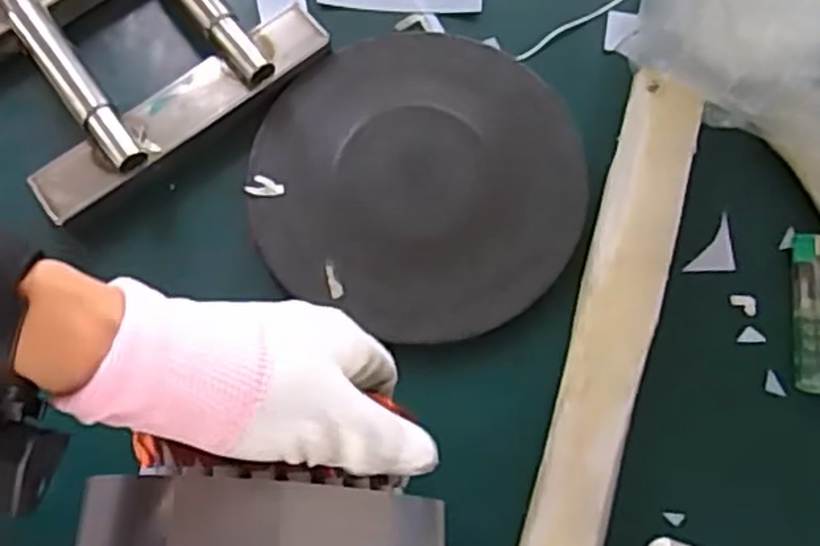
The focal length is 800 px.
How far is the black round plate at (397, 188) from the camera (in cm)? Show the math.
Endpoints: (246, 188), (589, 188)
Actual span ≈ 20.4 cm
Span in the image = 589 − 246 = 343 px
Depth = focal length × actual span / span in the image = 800 × 20.4 / 343 = 47.6 cm
